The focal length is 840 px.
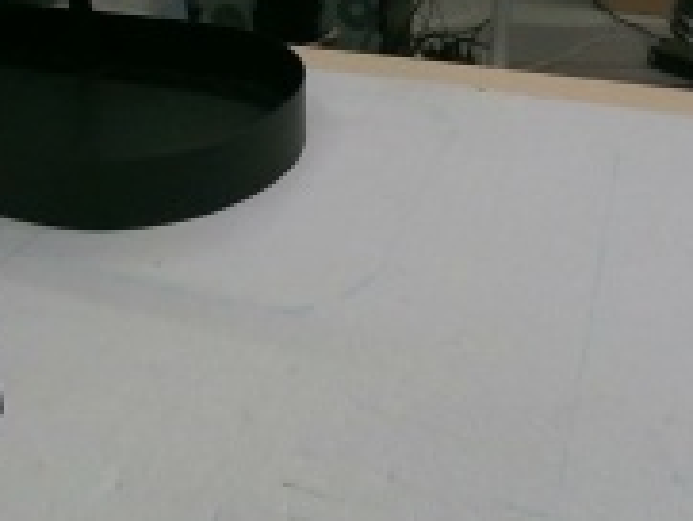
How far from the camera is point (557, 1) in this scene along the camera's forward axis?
257.5cm

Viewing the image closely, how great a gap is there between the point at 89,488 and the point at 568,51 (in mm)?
2205

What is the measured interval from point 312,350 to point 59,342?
0.080 m

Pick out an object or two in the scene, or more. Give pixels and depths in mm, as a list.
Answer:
- black oval tray (21, 109): 404 mm

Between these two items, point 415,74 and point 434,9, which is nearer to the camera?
point 415,74

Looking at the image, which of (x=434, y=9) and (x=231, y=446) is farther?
(x=434, y=9)

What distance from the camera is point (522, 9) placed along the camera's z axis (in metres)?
2.518

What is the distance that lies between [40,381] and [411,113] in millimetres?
223

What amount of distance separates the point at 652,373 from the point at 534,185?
0.368ft

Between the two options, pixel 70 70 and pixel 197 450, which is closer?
pixel 197 450

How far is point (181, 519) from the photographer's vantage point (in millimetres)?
203

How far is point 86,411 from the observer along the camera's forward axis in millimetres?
233

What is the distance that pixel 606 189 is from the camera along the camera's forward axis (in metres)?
0.336

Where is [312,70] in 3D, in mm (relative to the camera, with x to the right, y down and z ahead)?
(-19, -102, 443)

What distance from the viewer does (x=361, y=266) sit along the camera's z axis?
29.2 cm

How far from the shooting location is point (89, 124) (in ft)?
1.277

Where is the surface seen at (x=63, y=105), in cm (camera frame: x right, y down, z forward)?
(-14.3, -7.8, 40.9)

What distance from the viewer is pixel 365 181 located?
13.45 inches
